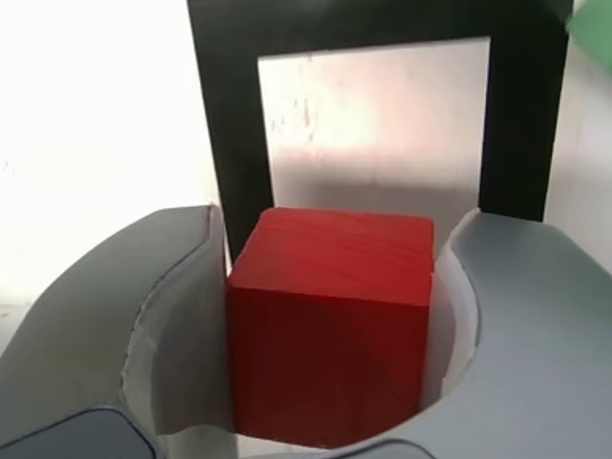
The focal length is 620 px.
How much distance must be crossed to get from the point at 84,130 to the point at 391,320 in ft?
0.427

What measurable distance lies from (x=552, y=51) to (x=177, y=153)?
0.356 ft

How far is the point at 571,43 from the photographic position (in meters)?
0.166

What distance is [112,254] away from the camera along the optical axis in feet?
0.335

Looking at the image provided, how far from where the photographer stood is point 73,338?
84mm

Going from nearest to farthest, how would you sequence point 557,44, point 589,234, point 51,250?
point 557,44 < point 589,234 < point 51,250

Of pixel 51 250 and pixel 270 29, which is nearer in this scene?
pixel 270 29

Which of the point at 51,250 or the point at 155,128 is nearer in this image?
the point at 155,128

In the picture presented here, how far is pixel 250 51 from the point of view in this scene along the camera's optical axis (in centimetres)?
17.7

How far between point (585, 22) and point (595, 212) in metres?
0.058

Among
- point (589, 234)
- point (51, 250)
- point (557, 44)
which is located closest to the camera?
point (557, 44)

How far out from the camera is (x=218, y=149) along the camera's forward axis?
7.60 inches

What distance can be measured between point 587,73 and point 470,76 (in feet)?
0.092

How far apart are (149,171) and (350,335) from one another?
0.111m

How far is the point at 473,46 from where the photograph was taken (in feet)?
0.556

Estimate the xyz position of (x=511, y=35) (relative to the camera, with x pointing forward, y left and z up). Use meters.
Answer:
(0.167, -0.051, 0.049)

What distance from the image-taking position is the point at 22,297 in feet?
0.776

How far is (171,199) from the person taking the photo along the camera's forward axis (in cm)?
20.4

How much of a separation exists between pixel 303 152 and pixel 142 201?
0.059 meters

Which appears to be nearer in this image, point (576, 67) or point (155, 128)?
point (576, 67)

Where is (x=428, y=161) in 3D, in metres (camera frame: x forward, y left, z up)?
(0.187, -0.035, 0.019)

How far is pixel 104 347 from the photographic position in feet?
0.268

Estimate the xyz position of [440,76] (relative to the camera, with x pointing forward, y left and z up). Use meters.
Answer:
(0.174, -0.035, 0.041)
